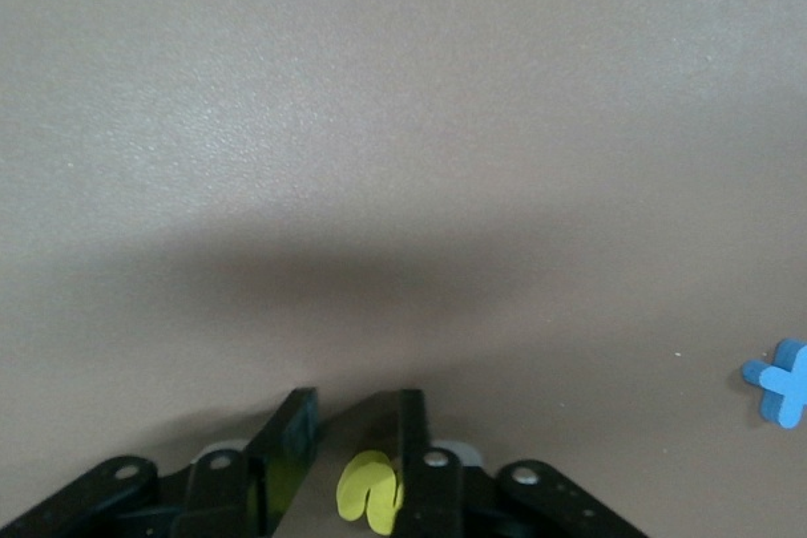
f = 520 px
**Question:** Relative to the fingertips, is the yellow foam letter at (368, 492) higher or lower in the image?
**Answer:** lower

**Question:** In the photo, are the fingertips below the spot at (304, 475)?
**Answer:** no

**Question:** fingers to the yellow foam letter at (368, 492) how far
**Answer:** about 2.2 centimeters

